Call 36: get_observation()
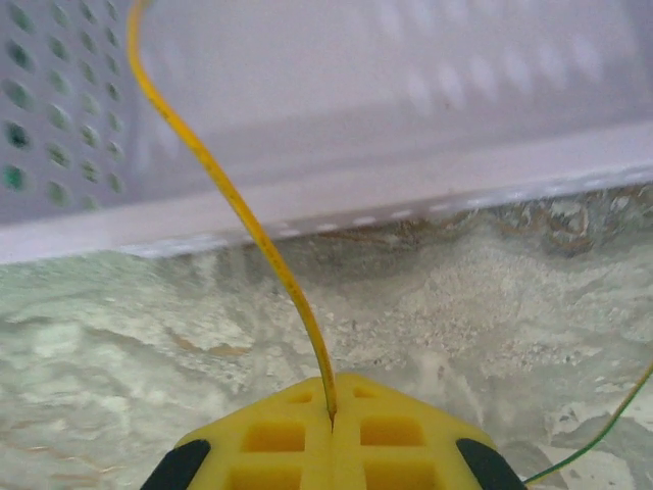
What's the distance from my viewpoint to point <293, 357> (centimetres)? 17.1cm
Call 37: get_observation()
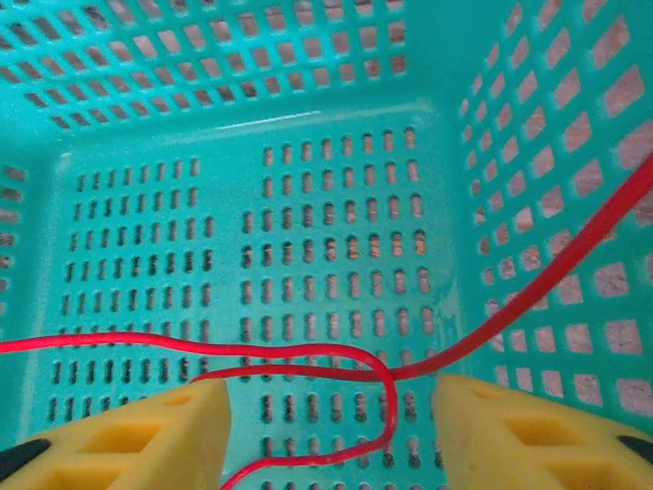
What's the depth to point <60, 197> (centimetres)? 19.5cm
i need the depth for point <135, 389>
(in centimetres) 16.6cm
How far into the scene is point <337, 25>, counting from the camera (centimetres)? 14.3cm
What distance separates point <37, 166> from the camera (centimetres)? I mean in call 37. 19.1cm
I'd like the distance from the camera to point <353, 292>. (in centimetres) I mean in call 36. 17.4cm
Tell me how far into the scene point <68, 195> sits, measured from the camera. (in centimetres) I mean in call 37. 19.5cm
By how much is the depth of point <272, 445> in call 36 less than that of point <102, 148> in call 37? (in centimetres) 12.3cm
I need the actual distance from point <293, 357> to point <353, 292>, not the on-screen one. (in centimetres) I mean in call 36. 3.8cm
